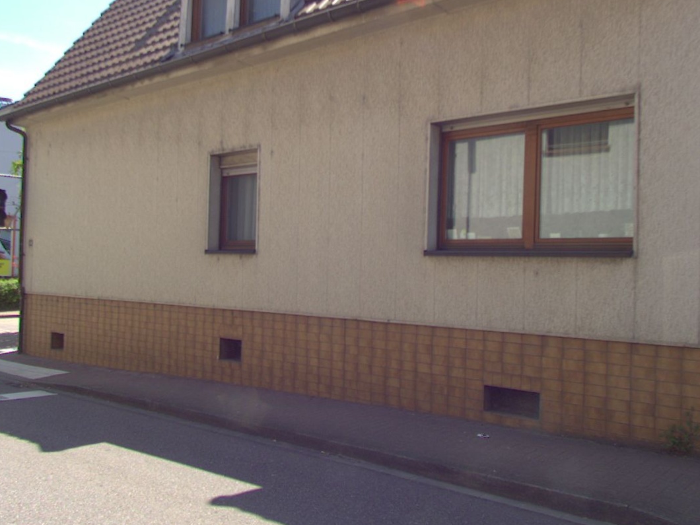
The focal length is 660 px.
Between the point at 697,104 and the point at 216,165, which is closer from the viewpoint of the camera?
the point at 697,104

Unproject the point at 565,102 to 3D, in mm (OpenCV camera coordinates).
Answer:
(2077, -1503, 6509)

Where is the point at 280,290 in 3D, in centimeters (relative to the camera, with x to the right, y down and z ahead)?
(-89, 36, 846)

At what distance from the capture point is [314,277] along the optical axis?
26.6 ft

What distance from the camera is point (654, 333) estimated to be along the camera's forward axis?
5.78m

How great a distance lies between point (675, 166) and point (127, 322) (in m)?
8.18

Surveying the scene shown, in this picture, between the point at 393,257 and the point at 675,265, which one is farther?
the point at 393,257

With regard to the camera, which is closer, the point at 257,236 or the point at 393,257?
the point at 393,257

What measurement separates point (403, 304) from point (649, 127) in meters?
2.94

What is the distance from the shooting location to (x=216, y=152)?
30.7ft

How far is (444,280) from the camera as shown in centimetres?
704

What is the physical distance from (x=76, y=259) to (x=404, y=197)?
6824 mm

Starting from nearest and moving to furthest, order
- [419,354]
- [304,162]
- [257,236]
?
[419,354] → [304,162] → [257,236]

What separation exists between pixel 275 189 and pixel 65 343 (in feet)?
18.8

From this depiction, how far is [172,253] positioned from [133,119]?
238cm

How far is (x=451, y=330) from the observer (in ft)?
22.9

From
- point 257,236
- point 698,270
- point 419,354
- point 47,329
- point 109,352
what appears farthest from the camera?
point 47,329

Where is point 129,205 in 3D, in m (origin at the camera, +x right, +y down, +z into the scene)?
(-3.58, -0.91, 10.51)

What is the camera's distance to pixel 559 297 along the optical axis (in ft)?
20.6

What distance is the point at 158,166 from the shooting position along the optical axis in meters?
10.1

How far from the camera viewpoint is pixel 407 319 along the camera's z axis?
7.31 m

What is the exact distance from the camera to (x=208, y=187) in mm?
9409

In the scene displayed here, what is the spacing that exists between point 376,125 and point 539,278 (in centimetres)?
254
